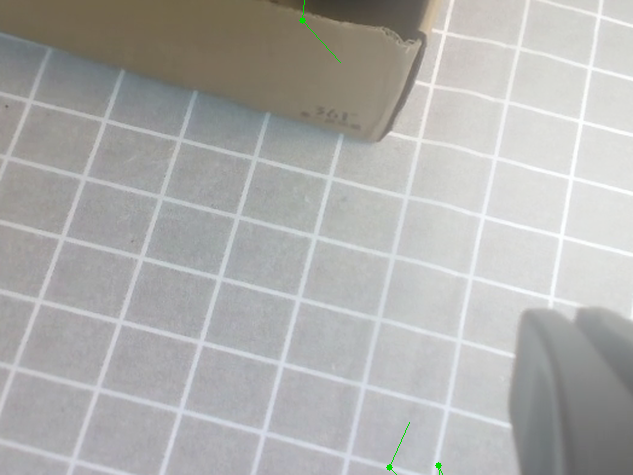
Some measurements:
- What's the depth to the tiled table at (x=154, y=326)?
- About 41.7 centimetres from the camera.
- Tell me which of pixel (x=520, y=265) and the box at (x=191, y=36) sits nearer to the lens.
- The box at (x=191, y=36).
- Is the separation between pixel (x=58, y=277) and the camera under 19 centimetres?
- no
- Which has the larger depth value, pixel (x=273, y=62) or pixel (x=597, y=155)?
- Pixel (x=597, y=155) is deeper.
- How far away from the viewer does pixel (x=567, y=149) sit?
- It's 46.6 centimetres away.
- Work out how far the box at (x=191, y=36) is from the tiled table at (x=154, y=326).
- approx 16.4 centimetres
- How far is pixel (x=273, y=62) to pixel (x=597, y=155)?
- I get 22.1 centimetres.
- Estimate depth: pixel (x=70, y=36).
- Close to 41.8 centimetres.
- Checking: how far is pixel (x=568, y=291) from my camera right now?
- It's roughly 44.1 centimetres from the lens.
